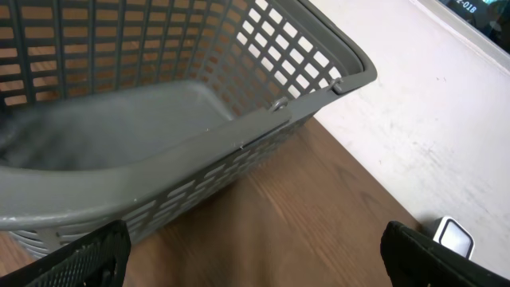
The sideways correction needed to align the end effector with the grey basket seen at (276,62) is 1.3 inches right.
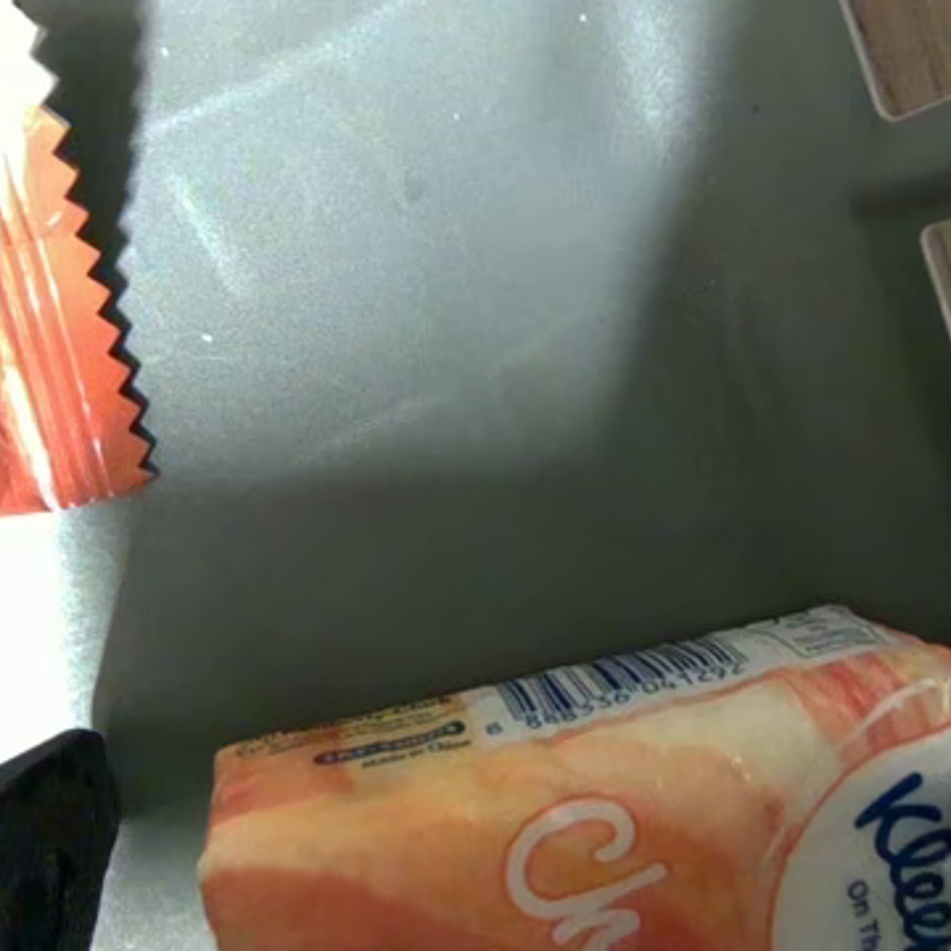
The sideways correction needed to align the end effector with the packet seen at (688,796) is 0.6 inches right.
